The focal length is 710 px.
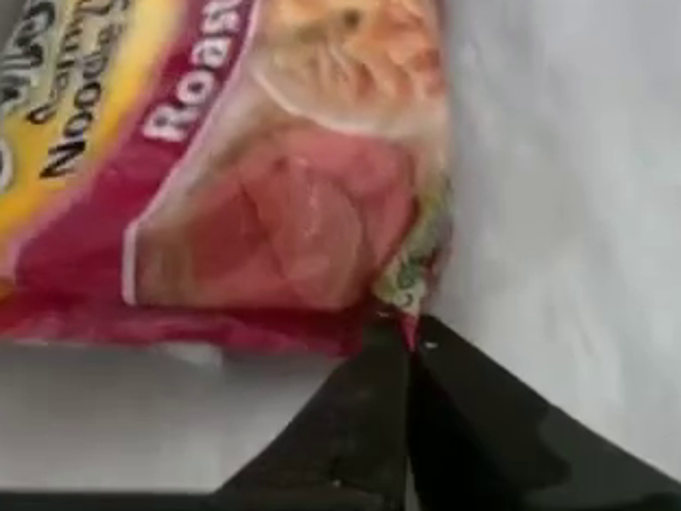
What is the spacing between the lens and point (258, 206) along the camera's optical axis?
0.100 m

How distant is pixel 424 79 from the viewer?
10.7 centimetres

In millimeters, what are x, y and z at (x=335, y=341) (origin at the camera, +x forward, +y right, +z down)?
(104, -1, 12)

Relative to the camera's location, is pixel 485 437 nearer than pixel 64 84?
Yes

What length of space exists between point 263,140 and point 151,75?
25mm

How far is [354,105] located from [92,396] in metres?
0.063

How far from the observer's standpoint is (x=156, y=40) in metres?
0.117

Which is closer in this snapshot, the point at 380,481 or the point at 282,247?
the point at 380,481

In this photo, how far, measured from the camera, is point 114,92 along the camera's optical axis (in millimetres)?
113

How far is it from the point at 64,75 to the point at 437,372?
3.26 inches

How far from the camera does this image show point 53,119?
0.114 metres

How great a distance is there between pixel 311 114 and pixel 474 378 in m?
0.046

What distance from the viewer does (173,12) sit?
120 millimetres

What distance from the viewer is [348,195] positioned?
0.100 m

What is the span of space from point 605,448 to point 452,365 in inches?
0.92

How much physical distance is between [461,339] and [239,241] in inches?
1.34

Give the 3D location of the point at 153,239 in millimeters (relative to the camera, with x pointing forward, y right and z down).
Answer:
(99, -26, -2)

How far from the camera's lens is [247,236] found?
0.100 m

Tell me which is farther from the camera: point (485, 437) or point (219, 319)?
point (219, 319)

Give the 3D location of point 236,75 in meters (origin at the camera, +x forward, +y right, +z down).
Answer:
(0.108, -0.016, -0.028)

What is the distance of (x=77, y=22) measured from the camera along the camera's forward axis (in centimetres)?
12.8
